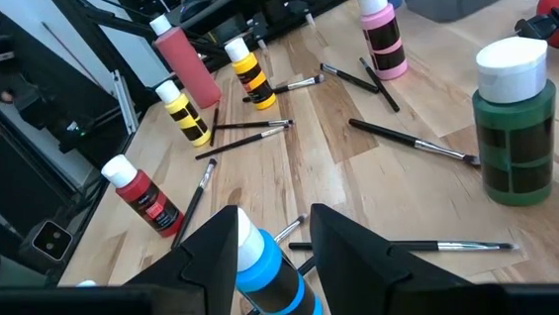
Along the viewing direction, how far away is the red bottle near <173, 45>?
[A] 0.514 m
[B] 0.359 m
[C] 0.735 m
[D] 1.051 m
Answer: A
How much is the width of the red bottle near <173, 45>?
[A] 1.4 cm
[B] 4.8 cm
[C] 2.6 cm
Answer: B
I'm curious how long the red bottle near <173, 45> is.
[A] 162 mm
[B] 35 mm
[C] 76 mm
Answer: A
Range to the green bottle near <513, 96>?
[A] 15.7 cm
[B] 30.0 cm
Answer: A
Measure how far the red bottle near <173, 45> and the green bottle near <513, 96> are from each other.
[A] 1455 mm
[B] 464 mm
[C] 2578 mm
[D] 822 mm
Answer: B
